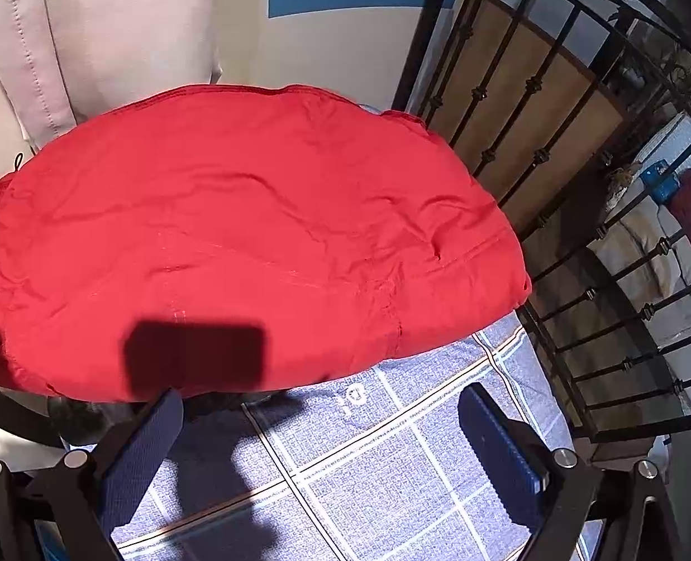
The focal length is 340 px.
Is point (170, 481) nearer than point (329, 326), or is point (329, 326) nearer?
point (329, 326)

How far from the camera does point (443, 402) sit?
43.3cm

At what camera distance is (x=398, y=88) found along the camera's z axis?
96.3 centimetres

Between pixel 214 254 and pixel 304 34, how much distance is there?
0.698 metres

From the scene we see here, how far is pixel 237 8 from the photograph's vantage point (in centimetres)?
51.4

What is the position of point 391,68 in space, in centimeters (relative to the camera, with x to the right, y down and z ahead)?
(14.5, -62.6, 87.6)

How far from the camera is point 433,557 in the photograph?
0.344 m

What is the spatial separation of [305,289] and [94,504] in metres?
0.202

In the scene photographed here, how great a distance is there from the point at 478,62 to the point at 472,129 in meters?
0.198

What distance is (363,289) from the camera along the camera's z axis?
25.3cm

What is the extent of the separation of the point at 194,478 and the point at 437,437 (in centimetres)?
32.0

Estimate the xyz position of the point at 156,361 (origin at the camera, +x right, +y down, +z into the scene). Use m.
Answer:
(-0.131, 0.057, 0.209)

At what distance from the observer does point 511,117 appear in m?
0.698

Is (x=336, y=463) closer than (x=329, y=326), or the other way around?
(x=329, y=326)

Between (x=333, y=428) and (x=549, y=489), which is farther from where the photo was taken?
(x=333, y=428)

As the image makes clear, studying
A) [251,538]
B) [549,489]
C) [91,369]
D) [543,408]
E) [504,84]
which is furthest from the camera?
[504,84]

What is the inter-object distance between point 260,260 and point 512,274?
22.0 cm

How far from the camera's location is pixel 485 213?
0.315m

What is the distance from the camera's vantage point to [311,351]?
0.780 feet

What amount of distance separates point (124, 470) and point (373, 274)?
0.708ft

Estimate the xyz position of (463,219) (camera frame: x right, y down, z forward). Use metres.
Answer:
(0.108, -0.056, 0.298)

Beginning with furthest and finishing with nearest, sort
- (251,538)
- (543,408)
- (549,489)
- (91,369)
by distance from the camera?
(543,408) > (251,538) > (91,369) > (549,489)

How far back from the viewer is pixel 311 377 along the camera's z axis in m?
0.243
